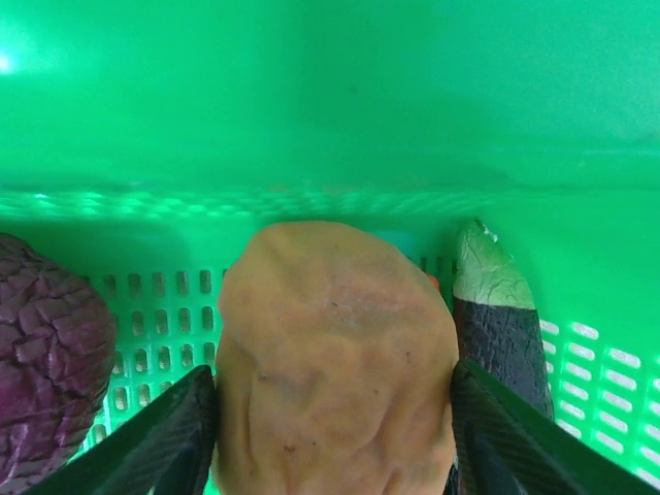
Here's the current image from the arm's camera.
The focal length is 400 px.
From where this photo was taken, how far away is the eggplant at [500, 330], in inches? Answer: 4.7 inches
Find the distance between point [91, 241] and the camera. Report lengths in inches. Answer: 4.3 inches
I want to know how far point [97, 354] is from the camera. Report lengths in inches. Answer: 3.6 inches
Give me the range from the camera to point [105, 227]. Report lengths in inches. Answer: 4.3 inches
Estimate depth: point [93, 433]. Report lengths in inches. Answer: 4.8 inches
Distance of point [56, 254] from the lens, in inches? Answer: 4.2 inches
